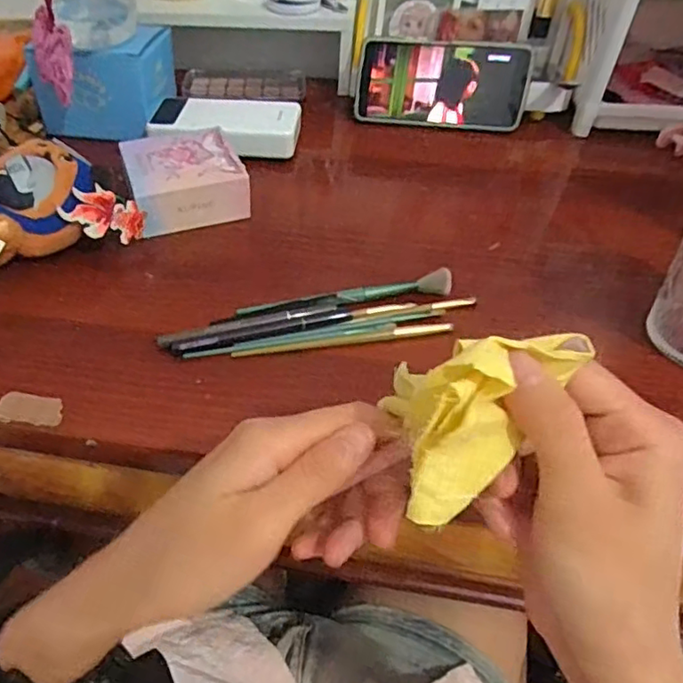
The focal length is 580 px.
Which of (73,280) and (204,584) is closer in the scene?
(204,584)

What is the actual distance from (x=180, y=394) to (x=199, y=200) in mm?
183

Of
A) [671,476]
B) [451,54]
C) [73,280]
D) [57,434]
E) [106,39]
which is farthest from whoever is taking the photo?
[451,54]

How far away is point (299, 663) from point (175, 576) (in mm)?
266

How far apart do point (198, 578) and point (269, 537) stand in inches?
1.16

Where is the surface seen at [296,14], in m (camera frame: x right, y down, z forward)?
(-0.054, -0.352, 0.633)

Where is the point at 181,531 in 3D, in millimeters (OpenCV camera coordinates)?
(-59, 69, 204)

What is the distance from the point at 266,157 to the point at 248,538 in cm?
42.5

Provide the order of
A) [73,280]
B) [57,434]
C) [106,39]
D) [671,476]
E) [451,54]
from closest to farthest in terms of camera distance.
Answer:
[671,476] → [57,434] → [73,280] → [106,39] → [451,54]

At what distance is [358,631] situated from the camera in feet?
1.622

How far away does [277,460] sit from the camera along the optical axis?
218 millimetres

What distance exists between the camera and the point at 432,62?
0.605 meters

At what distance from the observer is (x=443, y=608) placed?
543mm

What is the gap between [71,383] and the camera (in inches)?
14.14

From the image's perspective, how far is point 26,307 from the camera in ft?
1.374

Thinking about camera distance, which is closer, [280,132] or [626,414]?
[626,414]

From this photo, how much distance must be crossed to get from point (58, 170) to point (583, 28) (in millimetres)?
529

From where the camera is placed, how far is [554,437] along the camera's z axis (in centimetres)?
19.9

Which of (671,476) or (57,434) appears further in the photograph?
(57,434)

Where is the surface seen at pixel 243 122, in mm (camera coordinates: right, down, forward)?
(-97, -205, 541)

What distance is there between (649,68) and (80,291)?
24.87 inches

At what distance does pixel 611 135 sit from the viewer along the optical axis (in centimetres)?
63.5

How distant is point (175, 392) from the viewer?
363mm
